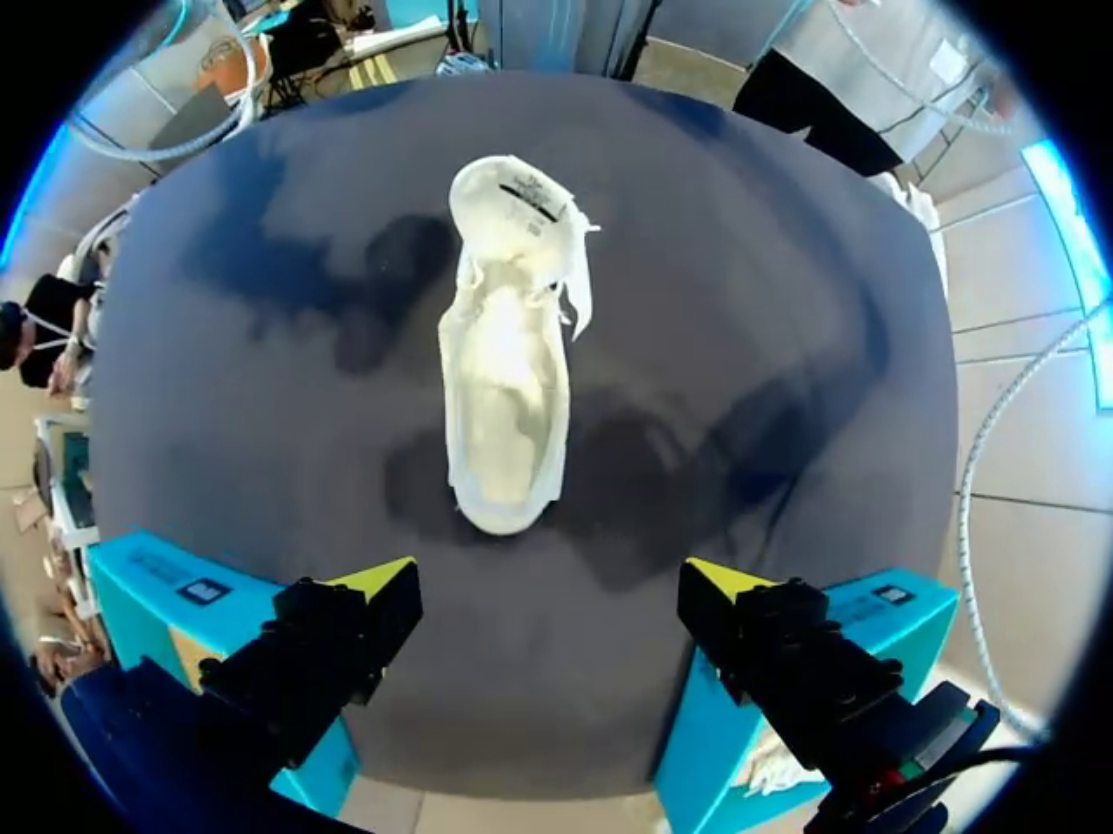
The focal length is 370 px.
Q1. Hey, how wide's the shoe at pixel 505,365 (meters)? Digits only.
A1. 0.072

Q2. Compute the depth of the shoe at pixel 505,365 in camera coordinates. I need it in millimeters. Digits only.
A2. 215

